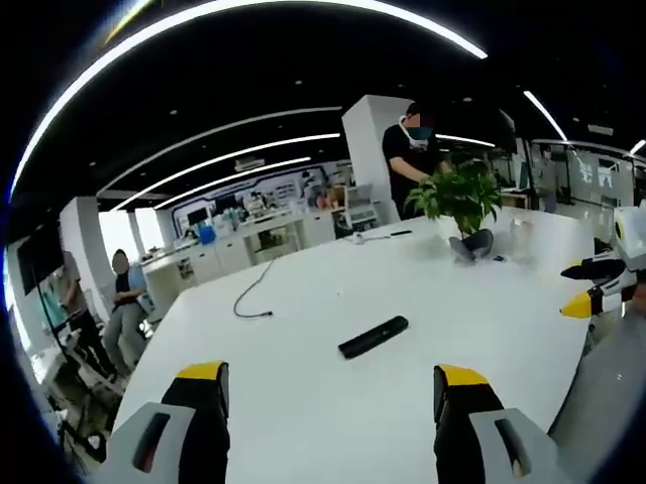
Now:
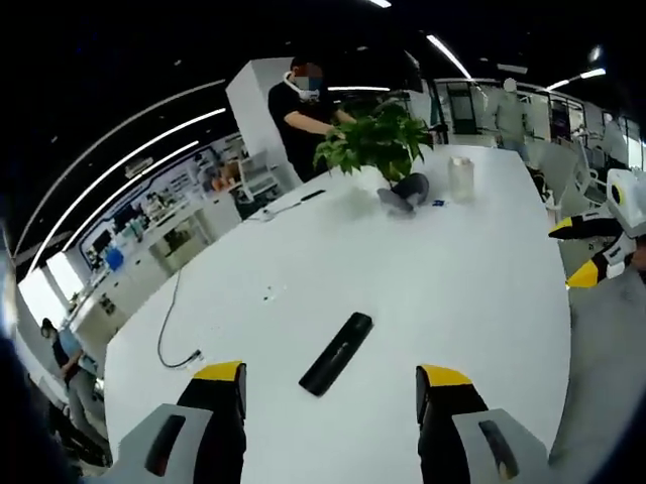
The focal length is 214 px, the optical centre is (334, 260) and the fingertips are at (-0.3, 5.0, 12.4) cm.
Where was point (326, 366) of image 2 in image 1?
[364, 342]
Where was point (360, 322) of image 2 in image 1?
[400, 322]
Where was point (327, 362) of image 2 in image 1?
[365, 339]
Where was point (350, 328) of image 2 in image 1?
[391, 324]
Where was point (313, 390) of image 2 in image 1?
[347, 354]
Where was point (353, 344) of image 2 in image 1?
[390, 334]
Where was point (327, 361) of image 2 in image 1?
[366, 339]
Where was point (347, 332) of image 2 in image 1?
[388, 326]
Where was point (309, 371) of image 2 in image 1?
[350, 341]
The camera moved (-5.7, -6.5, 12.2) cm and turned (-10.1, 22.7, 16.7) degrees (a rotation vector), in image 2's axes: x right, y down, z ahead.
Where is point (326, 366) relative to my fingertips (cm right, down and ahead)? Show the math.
In image 1: (364, 342)
Lens distortion: too large to triangulate
Estimated depth ≈ 28.0 cm
Right of the camera ≈ -1.1 cm
Down from the camera ≈ 15.2 cm
Offset = (right, down, depth) - fingertips = (-1.1, 15.2, 28.0) - (-0.3, 5.0, 12.4) = (-0.8, 10.2, 15.6) cm
Between the fingers? no
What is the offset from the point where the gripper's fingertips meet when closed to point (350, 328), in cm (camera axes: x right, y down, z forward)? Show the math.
In image 1: (391, 324)
Lens distortion: small
Corrected for the turn = (391, 324) rotated by (10.1, -22.7, -16.7) degrees = (315, 277)
Parallax in y = 277 - 328 = -51 px
Pixels from centre = 277 - 260 = 17 px
Depth = (focal length · move down - pixels from centre · move ahead) / parallax = (214 · (-6.5) - 17 · 12.2) / (-51) = (-1391 - 207.4) / (-51) = -1598.4 / (-51) = 31.3 cm
Right of the camera ≈ 2.5 cm
Down from the camera ≈ 10.4 cm
Offset = (right, down, depth) - fingertips = (2.5, 10.4, 31.3) - (-0.3, 5.0, 12.4) = (2.8, 5.4, 18.9) cm
Between the fingers? no
